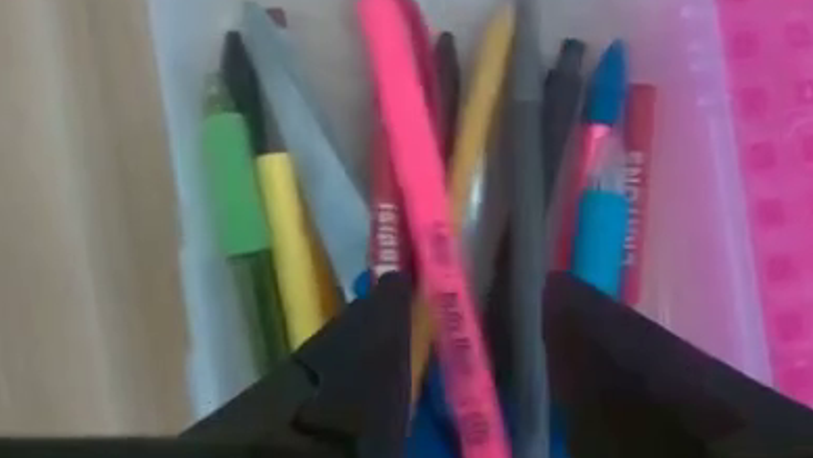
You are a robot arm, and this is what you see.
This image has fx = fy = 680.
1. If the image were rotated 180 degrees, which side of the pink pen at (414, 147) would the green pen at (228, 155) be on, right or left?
Right.
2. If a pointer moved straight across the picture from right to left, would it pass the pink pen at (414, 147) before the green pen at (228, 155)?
Yes.
